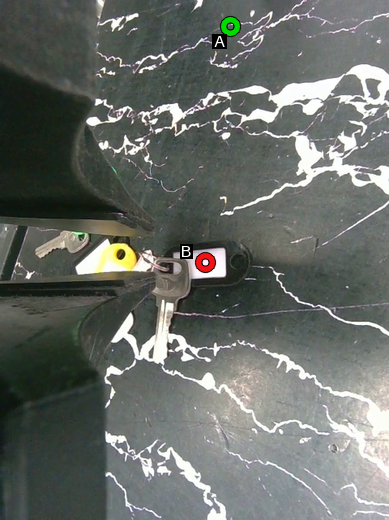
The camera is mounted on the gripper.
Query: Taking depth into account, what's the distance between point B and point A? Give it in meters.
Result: 0.136 m
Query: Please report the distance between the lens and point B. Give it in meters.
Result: 0.157 m
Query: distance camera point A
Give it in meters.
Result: 0.179 m
